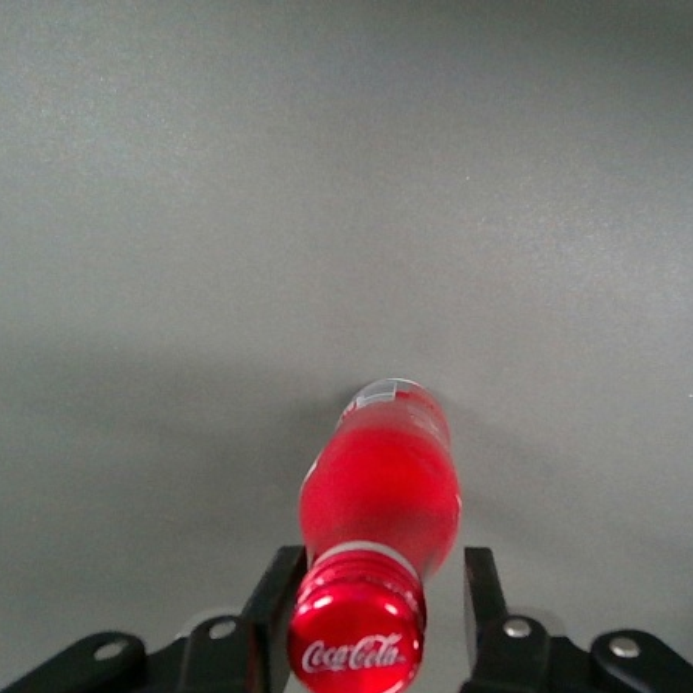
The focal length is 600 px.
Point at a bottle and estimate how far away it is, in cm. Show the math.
Pixel: (379, 512)
Edge pixels: (304, 537), (449, 548)
Apparent size = √((449 - 304)² + (548 - 537)²) = 145 px
Actual size ≈ 3.9 cm
Depth = focal length · actual size / apparent size = 600 · 3.9 / 145 = 16.1 cm
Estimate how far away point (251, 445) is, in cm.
29.1
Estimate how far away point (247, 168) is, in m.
0.268
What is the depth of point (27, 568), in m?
0.299
